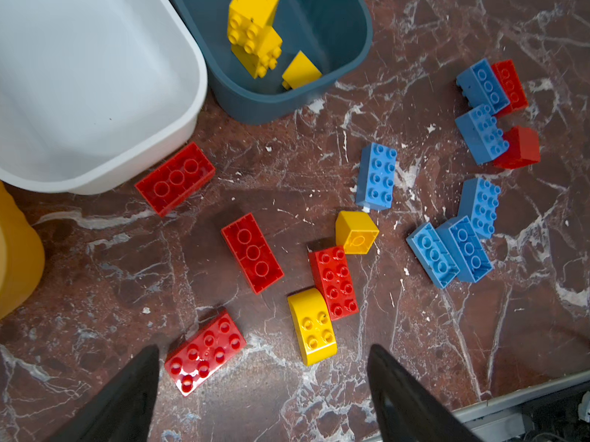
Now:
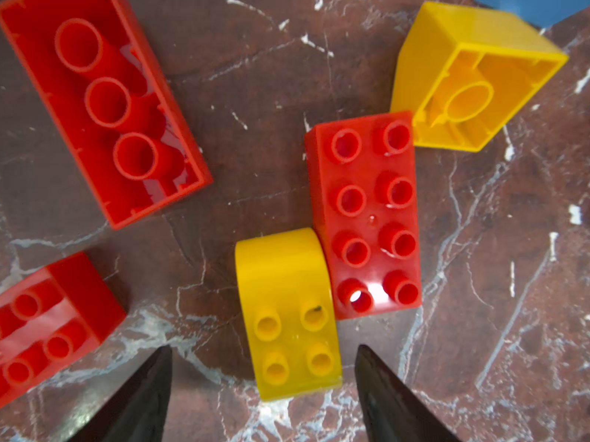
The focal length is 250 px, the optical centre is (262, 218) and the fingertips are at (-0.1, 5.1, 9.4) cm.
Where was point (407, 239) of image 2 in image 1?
[349, 287]
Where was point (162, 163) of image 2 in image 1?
[270, 270]
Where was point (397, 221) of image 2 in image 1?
[345, 281]
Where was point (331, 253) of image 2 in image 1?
[326, 294]
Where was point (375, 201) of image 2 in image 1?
[337, 275]
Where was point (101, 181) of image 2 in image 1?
[252, 278]
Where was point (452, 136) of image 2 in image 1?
[357, 249]
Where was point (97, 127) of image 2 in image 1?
[249, 260]
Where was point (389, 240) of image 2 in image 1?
[344, 288]
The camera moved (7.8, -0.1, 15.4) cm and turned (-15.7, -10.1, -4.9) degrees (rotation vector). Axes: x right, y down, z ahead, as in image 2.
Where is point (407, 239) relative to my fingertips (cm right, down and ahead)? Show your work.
In image 1: (349, 287)
Lens distortion: small, but non-square pixels can throw off triangulation
Depth ≈ 8.4 cm
Right of the camera = (x − centre x) × depth ÷ focal length = (407 − 262) × 8.4 ÷ 250 = 4.9 cm
Down from the camera = (y − centre y) × depth ÷ focal length = (239 − 218) × 8.4 ÷ 250 = 0.7 cm
Offset = (right, down, depth) − fingertips = (4.9, 0.7, 8.4) − (-0.1, 5.1, 9.4) = (5.0, -4.4, -1.0) cm
Between the fingers? no
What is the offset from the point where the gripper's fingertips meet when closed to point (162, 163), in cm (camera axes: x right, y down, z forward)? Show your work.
In image 1: (270, 270)
Lens distortion: small
Without the rotation = (270, 270) rotated by (15.7, 10.1, 4.9) degrees = (313, 203)
Parallax in x = 313 − 162 = 151 px
Pixels from centre = 313 − 262 = 51 px
Depth = (focal length × move right − pixels from centre × move ahead) ÷ parallax = (250 × 7.8 − 51 × 15.4) ÷ 151 = (1950 − 785.4) ÷ 151 = 1164.6 ÷ 151 = 7.7 cm
Right of the camera = (x − centre x) × depth ÷ focal length = (162 − 262) × 7.7 ÷ 250 = -3.1 cm
Down from the camera = (y − centre y) × depth ÷ focal length = (163 − 218) × 7.7 ÷ 250 = -1.7 cm
Offset = (right, down, depth) − fingertips = (-3.1, -1.7, 7.7) − (-0.1, 5.1, 9.4) = (-3.0, -6.8, -1.7) cm
Between the fingers? no
